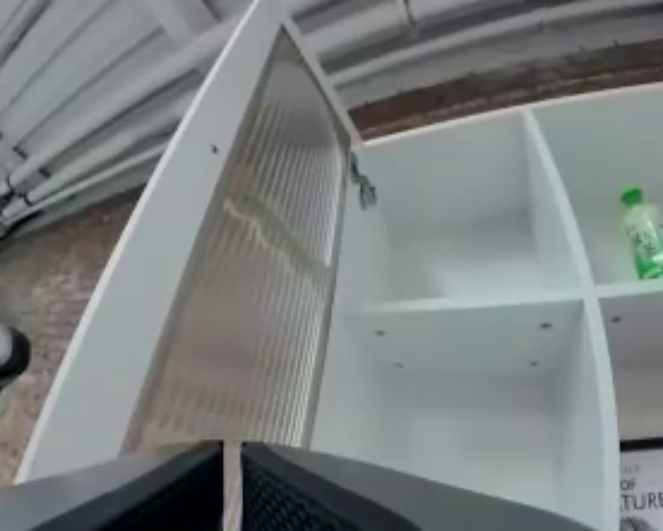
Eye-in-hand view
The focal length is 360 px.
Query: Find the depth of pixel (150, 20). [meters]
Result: 1.290 m
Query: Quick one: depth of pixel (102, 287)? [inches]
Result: 6.6 in
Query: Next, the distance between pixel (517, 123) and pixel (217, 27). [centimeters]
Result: 97.4 cm
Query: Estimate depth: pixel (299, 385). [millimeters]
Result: 335 mm
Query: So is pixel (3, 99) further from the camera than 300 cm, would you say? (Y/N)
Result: N
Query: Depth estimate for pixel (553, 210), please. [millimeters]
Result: 458 mm
